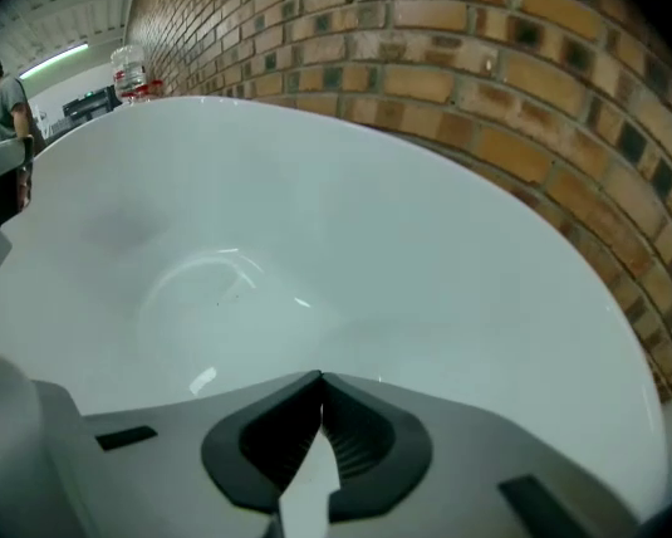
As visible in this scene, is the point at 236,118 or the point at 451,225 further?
the point at 236,118

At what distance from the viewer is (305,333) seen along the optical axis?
18.21 inches

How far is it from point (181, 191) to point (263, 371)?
2.075ft

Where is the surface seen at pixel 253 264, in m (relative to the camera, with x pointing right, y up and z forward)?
(-0.260, 0.016, 0.560)

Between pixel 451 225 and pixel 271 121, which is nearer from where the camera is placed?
pixel 451 225

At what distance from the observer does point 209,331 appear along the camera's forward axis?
44.7 cm

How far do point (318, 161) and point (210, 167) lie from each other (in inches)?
15.72

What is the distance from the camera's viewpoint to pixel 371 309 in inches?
15.89

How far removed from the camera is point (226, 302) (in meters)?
0.497

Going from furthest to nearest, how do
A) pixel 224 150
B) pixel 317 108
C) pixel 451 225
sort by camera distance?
pixel 224 150
pixel 317 108
pixel 451 225

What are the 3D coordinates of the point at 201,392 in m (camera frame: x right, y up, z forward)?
(-0.343, -0.317, 0.359)

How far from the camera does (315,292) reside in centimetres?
48.4

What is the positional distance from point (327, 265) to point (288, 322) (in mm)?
188

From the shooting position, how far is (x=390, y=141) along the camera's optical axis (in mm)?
262

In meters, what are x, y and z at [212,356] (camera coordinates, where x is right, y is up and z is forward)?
(-0.328, -0.233, 0.415)

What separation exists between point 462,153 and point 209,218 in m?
0.688

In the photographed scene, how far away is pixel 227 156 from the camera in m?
0.461

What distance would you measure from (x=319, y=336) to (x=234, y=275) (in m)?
0.328

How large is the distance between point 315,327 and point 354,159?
1.265 ft

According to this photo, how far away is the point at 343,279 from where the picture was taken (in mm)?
423

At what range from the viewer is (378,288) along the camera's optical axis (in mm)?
375

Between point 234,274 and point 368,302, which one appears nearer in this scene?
point 368,302

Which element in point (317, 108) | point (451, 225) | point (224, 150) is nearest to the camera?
point (451, 225)
